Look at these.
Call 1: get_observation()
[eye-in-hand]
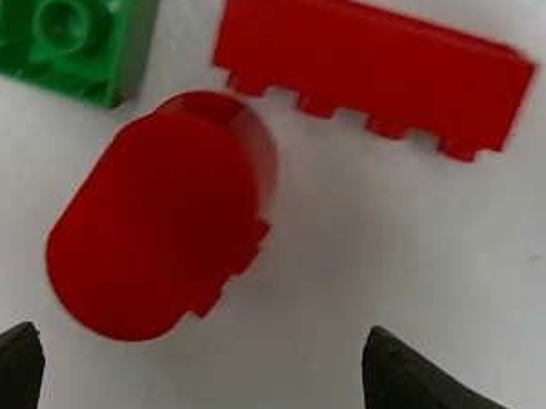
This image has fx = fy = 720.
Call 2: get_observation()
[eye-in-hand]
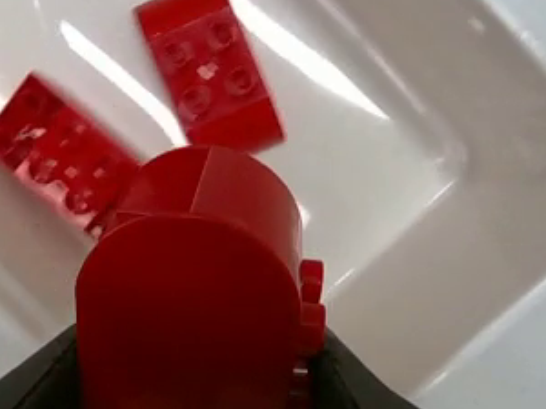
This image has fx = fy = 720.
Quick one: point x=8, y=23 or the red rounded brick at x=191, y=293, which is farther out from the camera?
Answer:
point x=8, y=23
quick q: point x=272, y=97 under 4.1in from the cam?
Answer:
No.
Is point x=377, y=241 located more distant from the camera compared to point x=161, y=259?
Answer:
Yes.
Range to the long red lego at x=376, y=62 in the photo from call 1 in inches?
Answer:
5.8
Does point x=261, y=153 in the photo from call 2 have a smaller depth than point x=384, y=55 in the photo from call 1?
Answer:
No.
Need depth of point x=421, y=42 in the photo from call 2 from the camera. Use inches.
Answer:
9.4
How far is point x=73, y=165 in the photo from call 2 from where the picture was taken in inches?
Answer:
9.4
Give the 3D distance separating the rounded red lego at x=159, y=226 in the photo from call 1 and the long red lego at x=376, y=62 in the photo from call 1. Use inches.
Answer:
2.4
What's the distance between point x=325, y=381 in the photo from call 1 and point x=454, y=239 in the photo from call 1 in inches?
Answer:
2.2
